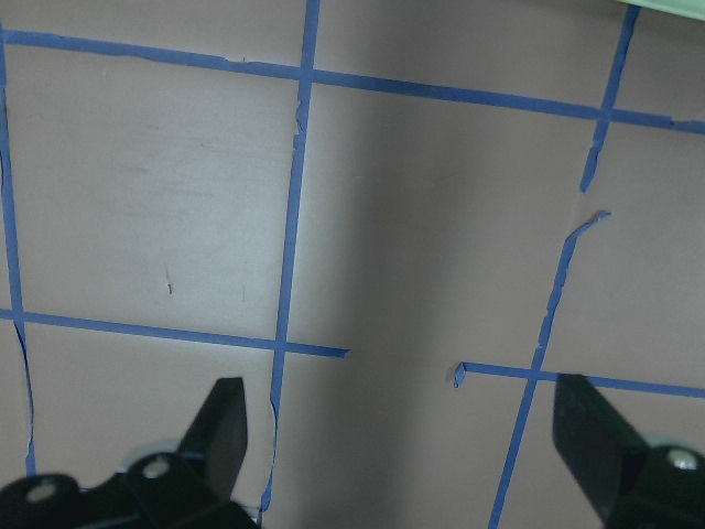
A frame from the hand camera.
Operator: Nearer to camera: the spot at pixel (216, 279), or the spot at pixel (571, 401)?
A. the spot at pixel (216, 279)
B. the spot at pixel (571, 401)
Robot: B.
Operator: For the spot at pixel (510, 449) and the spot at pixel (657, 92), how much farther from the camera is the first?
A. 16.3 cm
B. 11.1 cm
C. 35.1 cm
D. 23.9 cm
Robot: B.
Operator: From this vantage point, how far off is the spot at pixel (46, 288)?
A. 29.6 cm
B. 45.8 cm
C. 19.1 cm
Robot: B.
